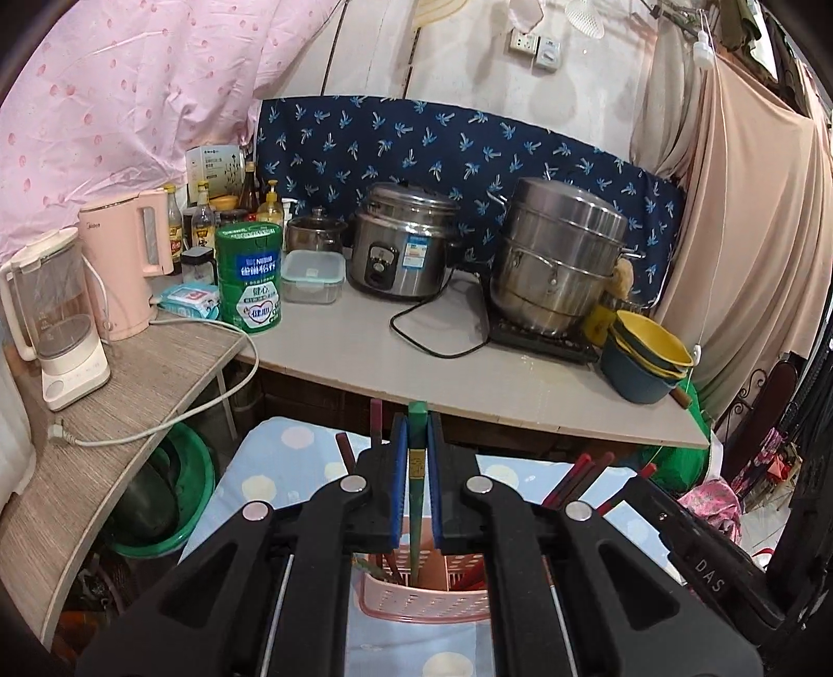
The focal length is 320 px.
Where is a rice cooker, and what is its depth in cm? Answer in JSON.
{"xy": [403, 241], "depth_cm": 67.4}
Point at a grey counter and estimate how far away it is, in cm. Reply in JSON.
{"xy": [364, 354], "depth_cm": 56.5}
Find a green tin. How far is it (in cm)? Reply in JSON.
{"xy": [250, 274], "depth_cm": 47.8}
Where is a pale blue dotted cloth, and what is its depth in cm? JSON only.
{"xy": [275, 468], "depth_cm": 37.2}
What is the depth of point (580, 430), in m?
0.503
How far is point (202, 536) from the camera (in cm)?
25.5
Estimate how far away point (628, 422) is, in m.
0.538
